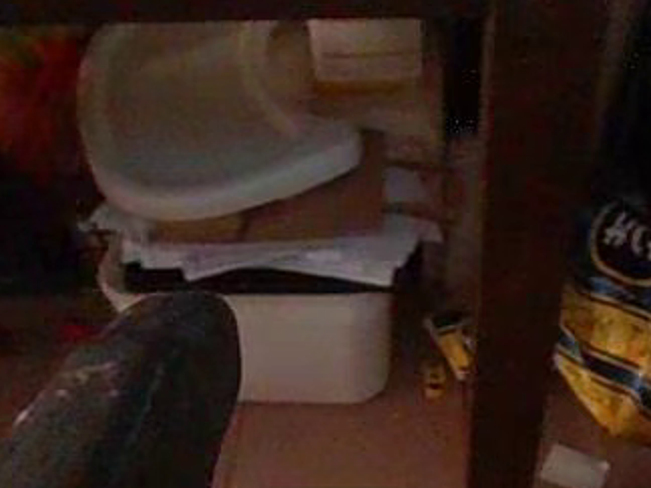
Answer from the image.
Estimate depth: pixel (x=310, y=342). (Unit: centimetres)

89.1 cm

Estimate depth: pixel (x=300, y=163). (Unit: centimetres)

87.6 cm

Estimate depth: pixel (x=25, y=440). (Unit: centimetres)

6.9 cm

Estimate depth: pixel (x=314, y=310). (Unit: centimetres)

85.9 cm

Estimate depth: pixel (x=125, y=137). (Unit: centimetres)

92.7 cm

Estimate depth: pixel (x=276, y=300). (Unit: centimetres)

85.0 cm

